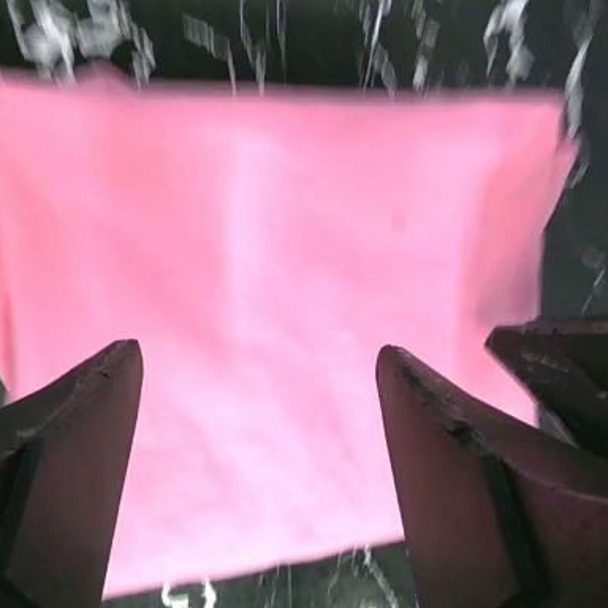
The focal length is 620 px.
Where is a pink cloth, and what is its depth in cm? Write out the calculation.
Pixel: (269, 238)
Opposite edges: (226, 575), (244, 94)
Size in the image = sqrt((244 - 226)^2 + (575 - 94)^2) = 481 px
True size: about 20.8 cm
Distance from the camera = focal length * true size / size in the image = 620 * 20.8 / 481 = 26.8 cm
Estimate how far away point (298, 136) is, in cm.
26.3
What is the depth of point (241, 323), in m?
0.264
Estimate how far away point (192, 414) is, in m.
0.263
